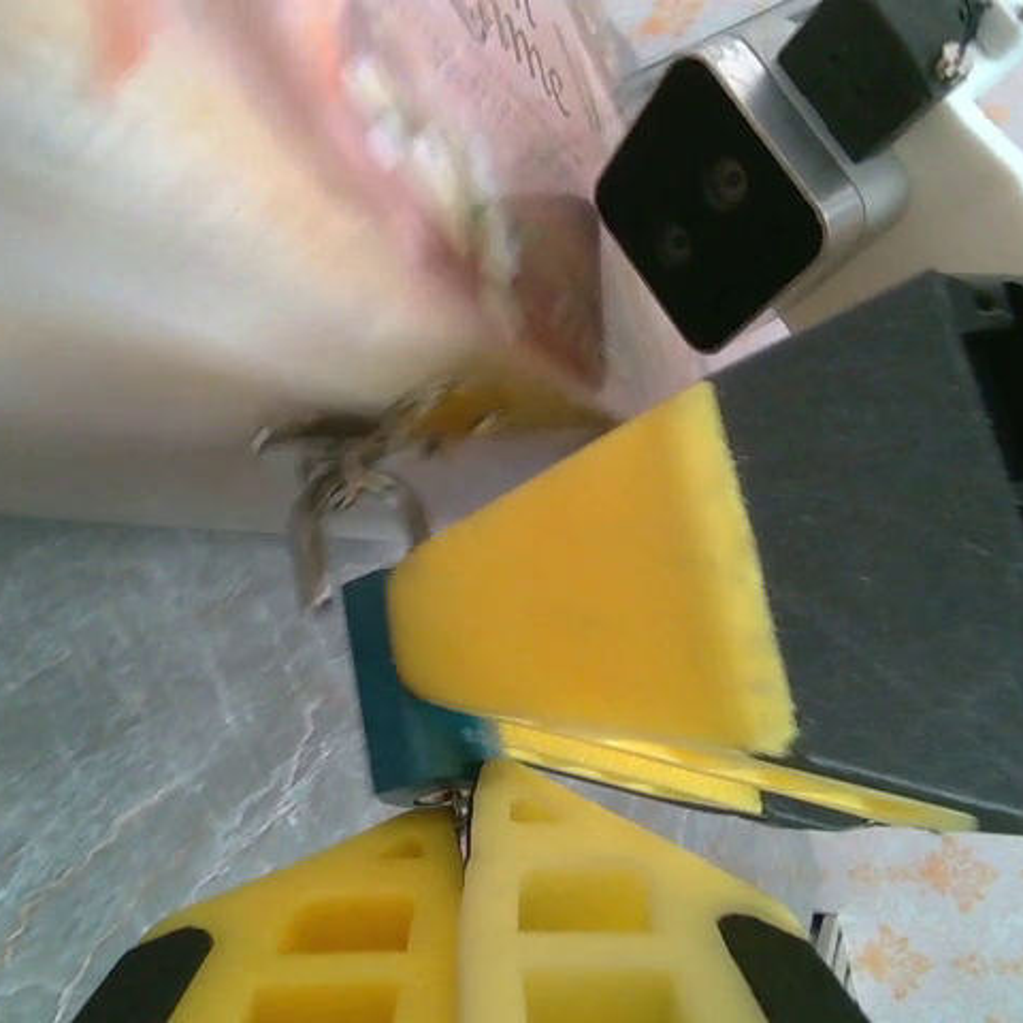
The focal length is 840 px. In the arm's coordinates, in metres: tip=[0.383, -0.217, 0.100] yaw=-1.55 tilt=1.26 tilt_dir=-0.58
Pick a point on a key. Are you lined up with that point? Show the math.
Key: pixel (465, 802)
Going straight down, the gripper lands at: (465, 823)
Offset right in the image ≈ -0.006 m
Offset up in the image ≈ 0.001 m
Image right, in the arm's axes = (cos(yaw), sin(yaw)) = (cos(-1.55), sin(-1.55)) = (0.021, -1.000)
Image up, in the arm's axes = (-sin(yaw), cos(yaw)) = (1.000, 0.021)
Move = offset right × image right + offset up × image up = -0.006 × (0.021, -1.000) + 0.001 × (1.000, 0.021) = (0.001, 0.006) m
Target = tip + move = (0.383, -0.217) + (0.001, 0.006) = (0.384, -0.211) m
Length of the move = √(0.001² + 0.006²) = 0.006 m
Lined up (within 0.02 m)? 0.006 < 0.02, so yes
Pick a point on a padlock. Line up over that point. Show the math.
Padlock: pixel (401, 715)
Going straight down, the gripper lands at: (465, 823)
Offset right in the image ≈ -0.011 m
Offset up in the image ≈ 0.010 m
Image right, in the arm's axes = (cos(yaw), sin(yaw)) = (cos(-1.55), sin(-1.55)) = (0.021, -1.000)
Image up, in the arm's axes = (-sin(yaw), cos(yaw)) = (1.000, 0.021)
Move = offset right × image right + offset up × image up = -0.011 × (0.021, -1.000) + 0.010 × (1.000, 0.021) = (0.010, 0.011) m
Target = tip + move = (0.383, -0.217) + (0.010, 0.011) = (0.393, -0.206) m
Length of the move = √(0.010² + 0.011²) = 0.015 m
Already lined up (within 0.02 m)? 0.015 < 0.02, so yes
